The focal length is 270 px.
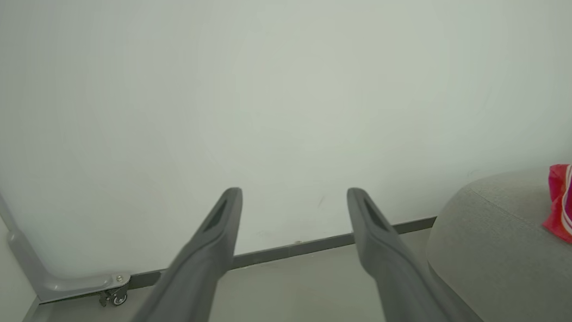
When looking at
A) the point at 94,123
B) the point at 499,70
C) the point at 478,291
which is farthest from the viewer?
the point at 499,70

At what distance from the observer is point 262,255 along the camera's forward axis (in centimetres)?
83.3

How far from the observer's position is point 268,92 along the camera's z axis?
661mm

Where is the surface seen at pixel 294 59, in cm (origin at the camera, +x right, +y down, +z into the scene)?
(2.1, -24.2, 64.6)

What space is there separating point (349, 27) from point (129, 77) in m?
0.51

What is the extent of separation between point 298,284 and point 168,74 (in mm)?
647

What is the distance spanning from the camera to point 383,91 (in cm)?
72.1

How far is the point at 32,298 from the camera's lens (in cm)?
62.1

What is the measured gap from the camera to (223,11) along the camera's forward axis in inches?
22.85

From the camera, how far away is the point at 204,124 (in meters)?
0.66

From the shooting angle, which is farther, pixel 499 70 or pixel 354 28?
pixel 499 70

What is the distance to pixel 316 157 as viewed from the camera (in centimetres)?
75.3

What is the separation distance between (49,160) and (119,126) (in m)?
0.18

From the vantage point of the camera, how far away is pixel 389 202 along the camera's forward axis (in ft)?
2.89

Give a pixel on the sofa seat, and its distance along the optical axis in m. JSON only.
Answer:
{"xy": [496, 274], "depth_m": 0.468}

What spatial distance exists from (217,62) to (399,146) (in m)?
0.56

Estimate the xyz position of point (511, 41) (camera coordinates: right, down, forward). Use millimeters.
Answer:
(660, -355, 733)
